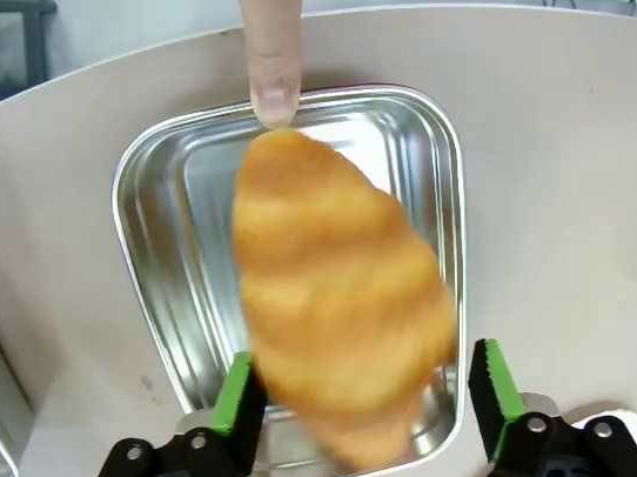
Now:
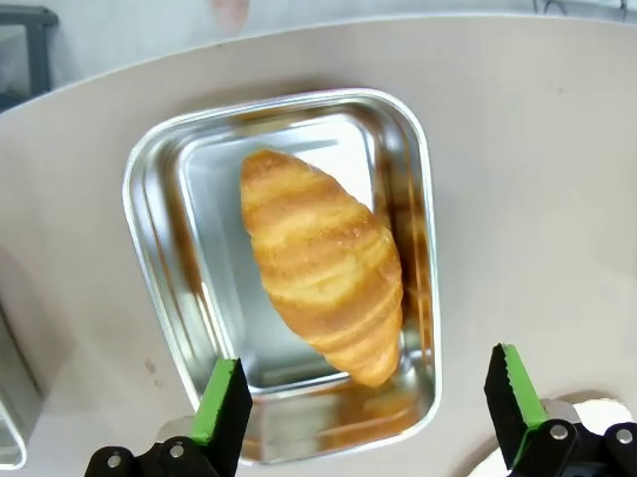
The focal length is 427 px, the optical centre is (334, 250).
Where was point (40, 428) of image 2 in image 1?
[33, 443]
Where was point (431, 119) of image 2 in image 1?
[458, 118]
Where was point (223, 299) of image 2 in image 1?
[225, 311]
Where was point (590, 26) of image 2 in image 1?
[623, 23]
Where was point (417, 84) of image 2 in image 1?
[444, 79]
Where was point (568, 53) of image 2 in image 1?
[600, 51]
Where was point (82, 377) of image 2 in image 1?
[75, 391]
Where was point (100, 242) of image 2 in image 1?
[91, 250]
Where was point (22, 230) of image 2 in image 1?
[7, 236]
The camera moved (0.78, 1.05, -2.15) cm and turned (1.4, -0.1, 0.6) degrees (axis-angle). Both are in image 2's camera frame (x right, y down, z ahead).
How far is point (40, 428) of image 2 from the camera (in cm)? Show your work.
Same point in image 1: (33, 443)
Lens distortion: too large to triangulate
Estimated depth ≈ 25.1 cm
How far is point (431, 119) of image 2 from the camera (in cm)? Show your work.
Same point in image 1: (458, 118)
Lens distortion: too large to triangulate
Estimated depth ≈ 22.1 cm
